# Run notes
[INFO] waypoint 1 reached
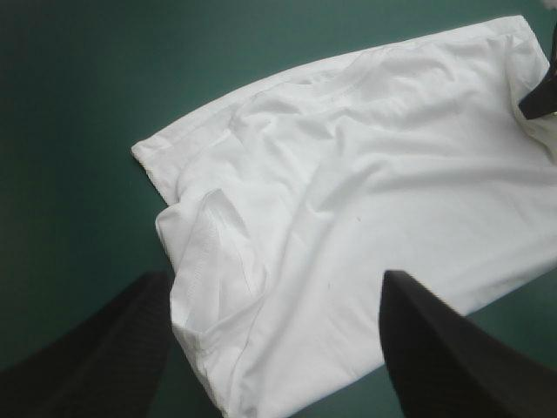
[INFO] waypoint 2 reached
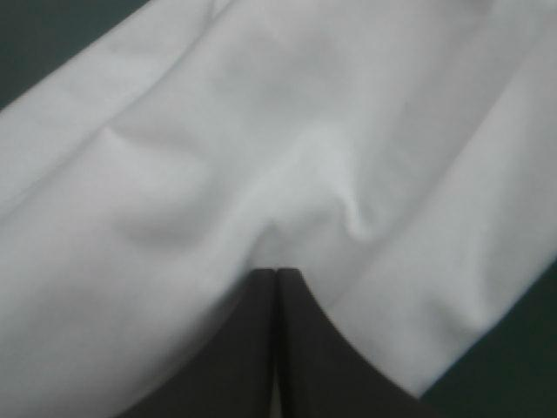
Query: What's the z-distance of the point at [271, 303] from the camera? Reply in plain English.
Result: I'd estimate 9.8 cm.
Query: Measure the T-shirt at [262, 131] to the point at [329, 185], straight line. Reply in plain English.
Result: I get 2.5 cm.
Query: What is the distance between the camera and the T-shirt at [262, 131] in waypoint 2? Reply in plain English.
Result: The depth is 12.5 cm.
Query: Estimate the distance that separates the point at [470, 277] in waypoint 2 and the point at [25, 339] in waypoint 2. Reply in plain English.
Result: roughly 12.3 cm
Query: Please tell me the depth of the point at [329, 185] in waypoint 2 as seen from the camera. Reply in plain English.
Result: It's about 12.7 cm away.
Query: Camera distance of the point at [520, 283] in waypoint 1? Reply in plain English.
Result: It's roughly 43.0 cm from the lens.
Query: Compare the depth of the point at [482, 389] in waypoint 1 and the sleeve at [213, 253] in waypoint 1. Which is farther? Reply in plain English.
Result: The sleeve at [213, 253] in waypoint 1, by depth.
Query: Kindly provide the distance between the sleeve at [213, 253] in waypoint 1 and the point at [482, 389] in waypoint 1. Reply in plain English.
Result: I'd say 34.8 cm.
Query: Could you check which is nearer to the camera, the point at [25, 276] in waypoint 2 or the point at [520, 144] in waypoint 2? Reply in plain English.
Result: Looks like the point at [25, 276] in waypoint 2.
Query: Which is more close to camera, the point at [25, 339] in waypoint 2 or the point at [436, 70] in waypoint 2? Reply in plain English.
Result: That's the point at [25, 339] in waypoint 2.
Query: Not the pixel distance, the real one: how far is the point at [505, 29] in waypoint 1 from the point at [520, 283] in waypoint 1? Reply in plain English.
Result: Approximately 33.1 cm.
